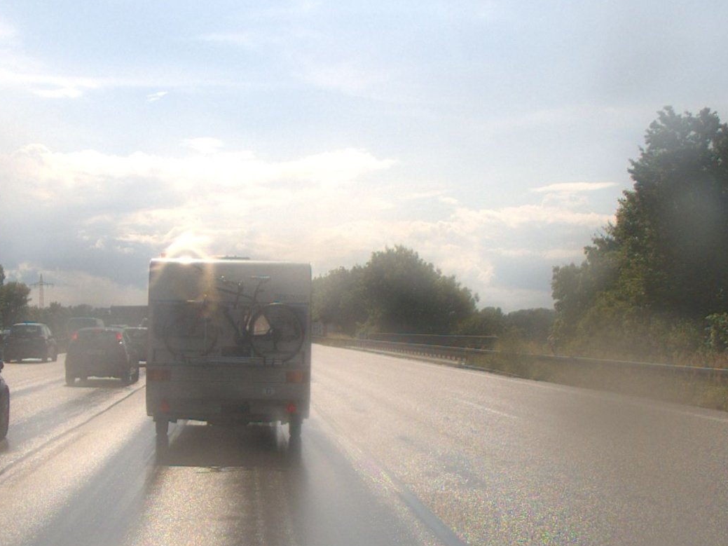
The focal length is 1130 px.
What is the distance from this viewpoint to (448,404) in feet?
78.2

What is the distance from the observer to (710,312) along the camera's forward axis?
37.6 m

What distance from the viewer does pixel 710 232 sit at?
3719 centimetres

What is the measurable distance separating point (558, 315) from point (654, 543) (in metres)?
55.8

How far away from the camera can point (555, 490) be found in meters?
11.1

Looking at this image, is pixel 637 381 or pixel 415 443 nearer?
pixel 415 443

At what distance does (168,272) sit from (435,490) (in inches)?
206

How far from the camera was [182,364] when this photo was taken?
1421cm

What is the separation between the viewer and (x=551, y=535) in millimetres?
8340

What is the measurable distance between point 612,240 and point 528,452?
34.2 meters

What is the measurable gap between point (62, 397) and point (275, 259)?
450 inches

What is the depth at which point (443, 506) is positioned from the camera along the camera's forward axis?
9704mm

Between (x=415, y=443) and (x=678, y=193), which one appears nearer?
(x=415, y=443)

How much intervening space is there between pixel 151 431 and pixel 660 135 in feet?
95.9

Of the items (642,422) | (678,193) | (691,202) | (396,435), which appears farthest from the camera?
(691,202)

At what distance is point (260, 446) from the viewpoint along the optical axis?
14.4m

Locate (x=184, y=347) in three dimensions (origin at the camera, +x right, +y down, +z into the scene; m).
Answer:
(-2.29, 0.90, 14.27)

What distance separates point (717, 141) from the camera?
3919 cm

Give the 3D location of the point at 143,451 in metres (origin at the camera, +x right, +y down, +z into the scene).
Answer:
(-2.75, 2.13, 13.93)

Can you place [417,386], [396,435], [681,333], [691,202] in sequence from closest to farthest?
1. [396,435]
2. [417,386]
3. [681,333]
4. [691,202]

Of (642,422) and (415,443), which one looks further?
(642,422)

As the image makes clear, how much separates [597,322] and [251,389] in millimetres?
36029

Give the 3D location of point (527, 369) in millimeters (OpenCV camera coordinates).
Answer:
(5813, 3307, 40910)
